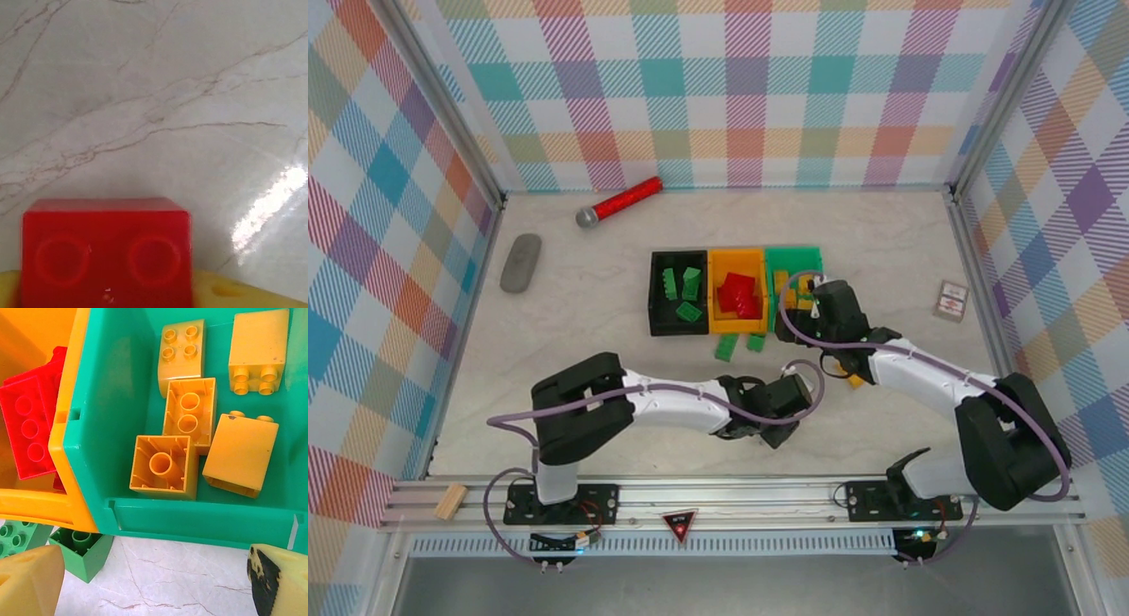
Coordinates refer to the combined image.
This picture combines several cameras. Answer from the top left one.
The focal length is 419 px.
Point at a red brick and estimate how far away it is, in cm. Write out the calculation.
Location: (106, 288)
Edge pixels: (20, 296), (191, 296)
Size in the image = 191 - 20 = 171 px
Real size: about 3.1 cm
Depth = focal length * real size / size in the image = 419 * 3.1 / 171 = 7.6 cm
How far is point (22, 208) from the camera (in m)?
0.094
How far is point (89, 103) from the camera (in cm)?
9.5
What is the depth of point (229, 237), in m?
0.095
